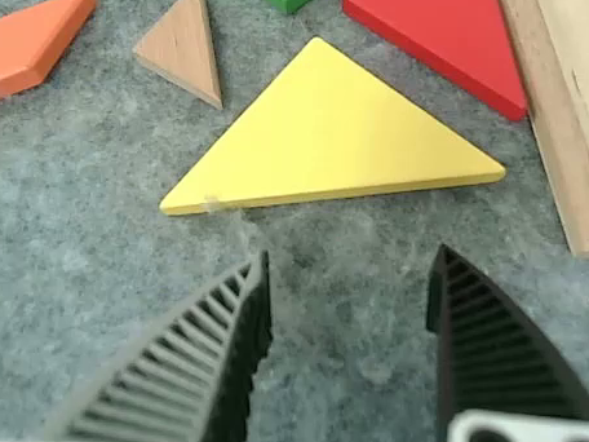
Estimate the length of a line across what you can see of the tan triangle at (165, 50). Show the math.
True size ≈ 2.4 cm
Edge pixels: (135, 56), (212, 43)
Size in pixels = √((212 − 135)² + (56 − 43)²) = 78 px
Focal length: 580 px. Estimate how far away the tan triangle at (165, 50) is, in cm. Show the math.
Distance = focal length × true size / size in pixels = 580 × 2.4 / 78 = 17.8 cm
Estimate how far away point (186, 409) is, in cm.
8.1
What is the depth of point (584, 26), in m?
0.175
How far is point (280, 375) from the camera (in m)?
0.145
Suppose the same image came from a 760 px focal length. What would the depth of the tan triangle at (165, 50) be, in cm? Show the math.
Distance = focal length × true size / size in pixels = 760 × 2.4 / 78 = 23.4 cm
